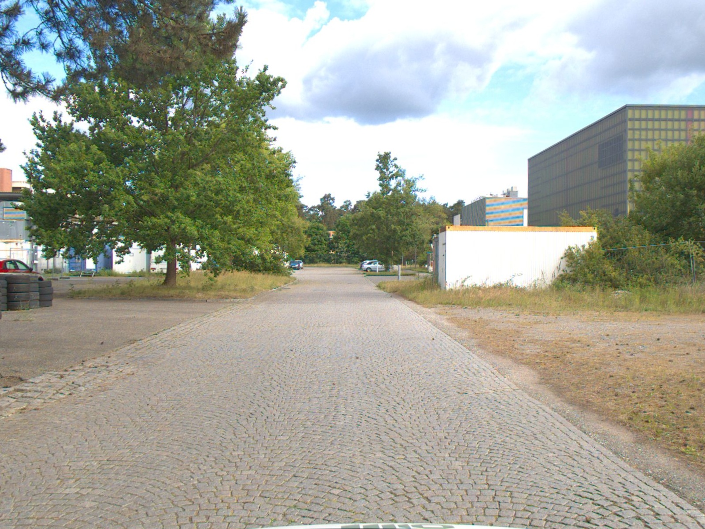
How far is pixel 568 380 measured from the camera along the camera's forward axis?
927cm

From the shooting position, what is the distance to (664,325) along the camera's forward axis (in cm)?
1633

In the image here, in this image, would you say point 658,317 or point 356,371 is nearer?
point 356,371

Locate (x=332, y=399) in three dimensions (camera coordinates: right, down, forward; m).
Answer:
(-0.22, 1.42, 7.86)

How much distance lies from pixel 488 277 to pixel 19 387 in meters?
22.1

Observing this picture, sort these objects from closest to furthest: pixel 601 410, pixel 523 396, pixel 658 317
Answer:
pixel 601 410
pixel 523 396
pixel 658 317

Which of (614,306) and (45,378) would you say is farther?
(614,306)

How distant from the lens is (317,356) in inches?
452

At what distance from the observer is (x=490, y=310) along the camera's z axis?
21.4m

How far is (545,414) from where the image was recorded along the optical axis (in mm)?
7132

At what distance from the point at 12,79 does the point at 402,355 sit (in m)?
6.62

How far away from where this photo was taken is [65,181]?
2475 cm

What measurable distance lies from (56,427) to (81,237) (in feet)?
70.5

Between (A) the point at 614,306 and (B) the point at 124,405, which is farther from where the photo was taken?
(A) the point at 614,306

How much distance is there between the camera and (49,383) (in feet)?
28.6

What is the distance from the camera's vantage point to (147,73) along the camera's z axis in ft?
32.6

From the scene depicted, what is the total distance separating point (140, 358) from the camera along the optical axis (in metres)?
11.6

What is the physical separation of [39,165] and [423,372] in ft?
67.9

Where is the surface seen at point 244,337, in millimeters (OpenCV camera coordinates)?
(-2169, 1408, 14360)

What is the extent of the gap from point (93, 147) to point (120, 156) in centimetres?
124

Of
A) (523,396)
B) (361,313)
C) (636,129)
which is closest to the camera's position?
(523,396)

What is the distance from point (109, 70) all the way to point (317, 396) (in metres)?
4.93

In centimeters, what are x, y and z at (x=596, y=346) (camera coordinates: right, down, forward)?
(436, 139, 1265)
